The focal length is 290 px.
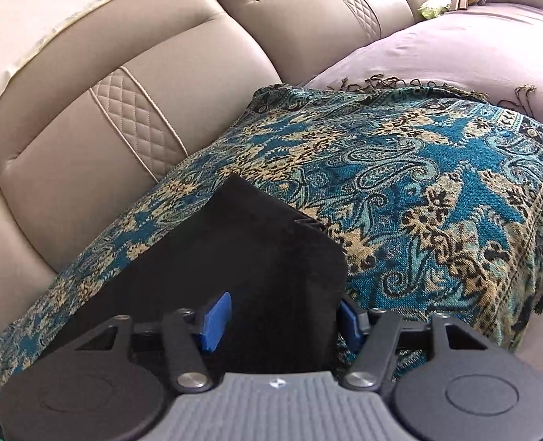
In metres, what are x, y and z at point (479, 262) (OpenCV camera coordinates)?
(0.125, 0.025, 0.140)

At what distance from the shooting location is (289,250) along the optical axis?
167 mm

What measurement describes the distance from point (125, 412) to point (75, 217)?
1.685ft

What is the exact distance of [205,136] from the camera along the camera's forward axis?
507mm

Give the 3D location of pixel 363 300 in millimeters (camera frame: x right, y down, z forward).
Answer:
(54, 47, 159)

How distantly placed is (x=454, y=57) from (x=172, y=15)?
1.824ft

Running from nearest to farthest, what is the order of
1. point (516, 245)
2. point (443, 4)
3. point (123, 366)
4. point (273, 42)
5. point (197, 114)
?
point (123, 366) < point (516, 245) < point (197, 114) < point (273, 42) < point (443, 4)

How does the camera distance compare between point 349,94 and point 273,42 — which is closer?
point 349,94

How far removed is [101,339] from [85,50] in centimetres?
59.4

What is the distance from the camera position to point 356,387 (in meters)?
0.054

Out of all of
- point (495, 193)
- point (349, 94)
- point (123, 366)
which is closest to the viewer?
point (123, 366)

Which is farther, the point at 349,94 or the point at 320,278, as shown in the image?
the point at 349,94

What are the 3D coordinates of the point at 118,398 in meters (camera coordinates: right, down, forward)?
(-0.032, 0.037, 0.045)

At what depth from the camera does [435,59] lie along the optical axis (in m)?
0.392

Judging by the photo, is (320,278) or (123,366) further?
(320,278)

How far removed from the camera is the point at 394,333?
0.075m

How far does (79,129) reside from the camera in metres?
0.417

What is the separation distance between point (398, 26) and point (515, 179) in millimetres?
824

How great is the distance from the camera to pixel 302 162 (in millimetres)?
276

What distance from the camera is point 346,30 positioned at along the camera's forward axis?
2.035 ft

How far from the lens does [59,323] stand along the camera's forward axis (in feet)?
0.804

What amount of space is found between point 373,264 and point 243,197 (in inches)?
4.88

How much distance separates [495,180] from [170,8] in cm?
64.2
